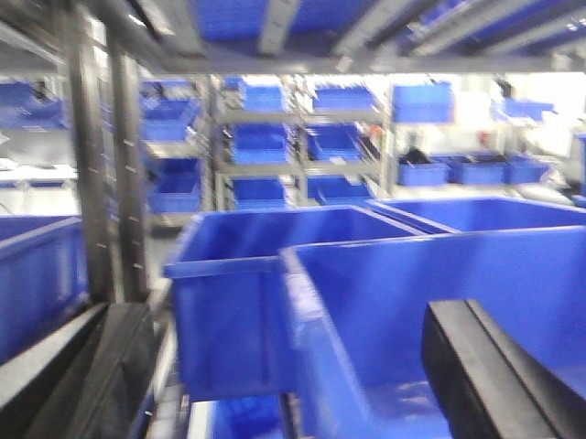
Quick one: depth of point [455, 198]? 1008 millimeters
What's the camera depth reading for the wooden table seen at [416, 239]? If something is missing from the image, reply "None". None
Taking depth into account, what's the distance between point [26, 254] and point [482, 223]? 872 millimeters
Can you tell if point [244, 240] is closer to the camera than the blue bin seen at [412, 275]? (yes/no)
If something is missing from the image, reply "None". no
